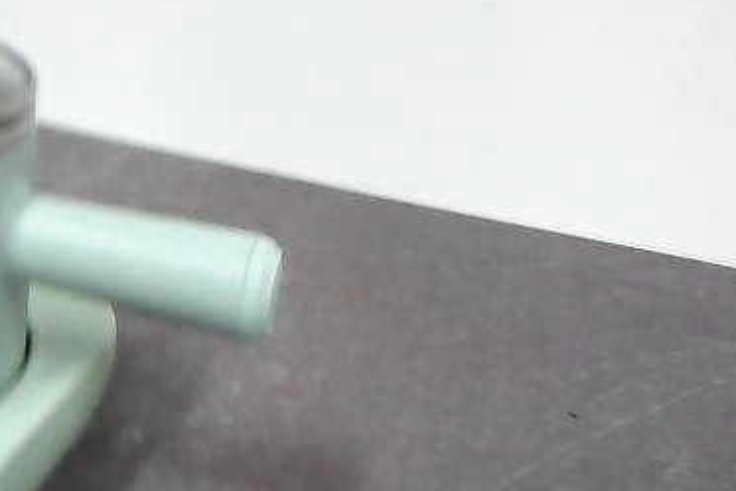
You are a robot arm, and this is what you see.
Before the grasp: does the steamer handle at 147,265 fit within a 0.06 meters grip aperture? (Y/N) Y
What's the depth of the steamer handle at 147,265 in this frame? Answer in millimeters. roughly 259 millimeters
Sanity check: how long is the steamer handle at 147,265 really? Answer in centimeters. roughly 8.1 centimeters
